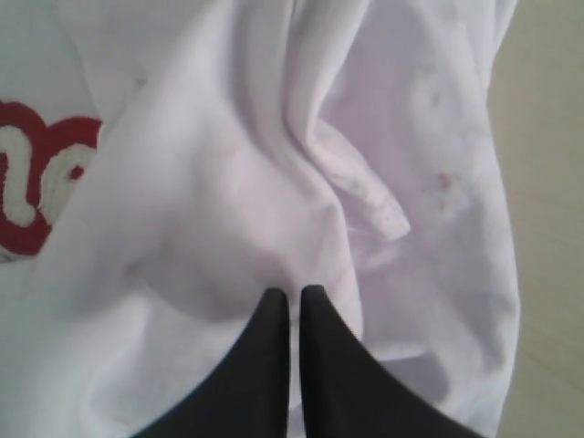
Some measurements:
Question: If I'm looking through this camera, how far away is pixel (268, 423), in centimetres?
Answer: 6.3

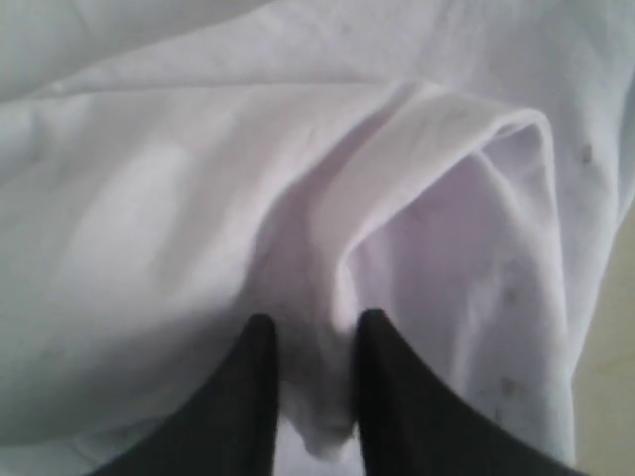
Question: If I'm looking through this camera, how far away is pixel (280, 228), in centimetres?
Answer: 11.3

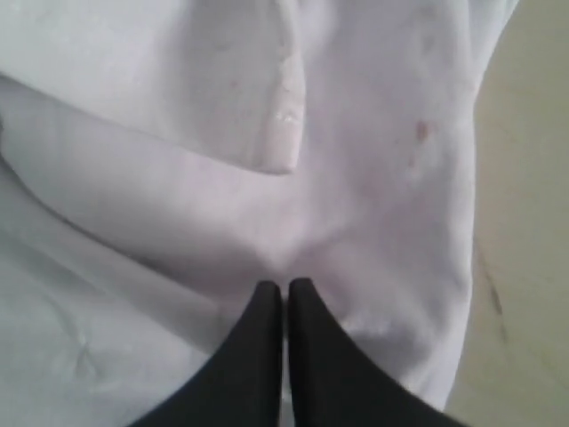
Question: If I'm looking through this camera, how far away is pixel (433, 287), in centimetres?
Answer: 13.2

